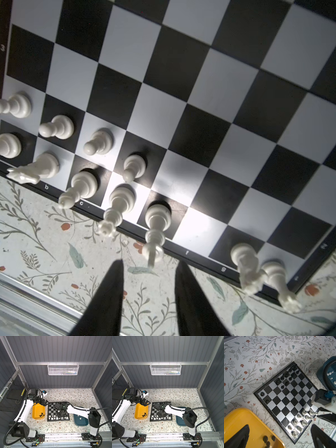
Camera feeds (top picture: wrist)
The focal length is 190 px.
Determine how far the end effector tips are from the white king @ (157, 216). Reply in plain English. The white king @ (157, 216) is located 0.045 m from the end effector's fingertips.
